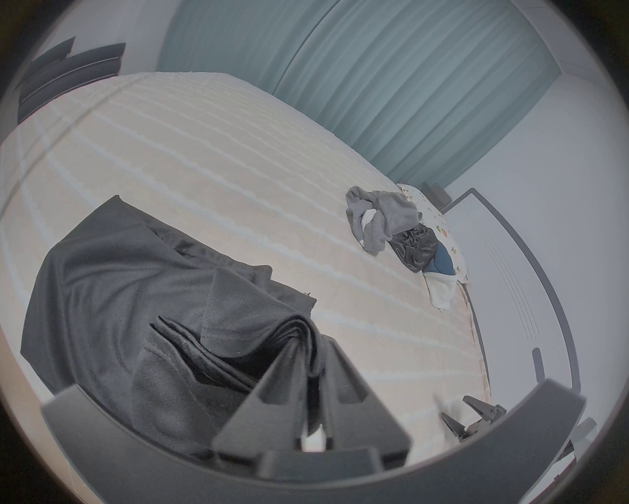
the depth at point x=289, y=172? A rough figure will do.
15 inches
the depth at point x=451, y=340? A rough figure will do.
16 inches
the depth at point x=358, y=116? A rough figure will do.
42 inches
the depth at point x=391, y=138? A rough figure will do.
45 inches
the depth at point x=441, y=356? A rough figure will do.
13 inches
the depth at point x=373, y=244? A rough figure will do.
14 inches
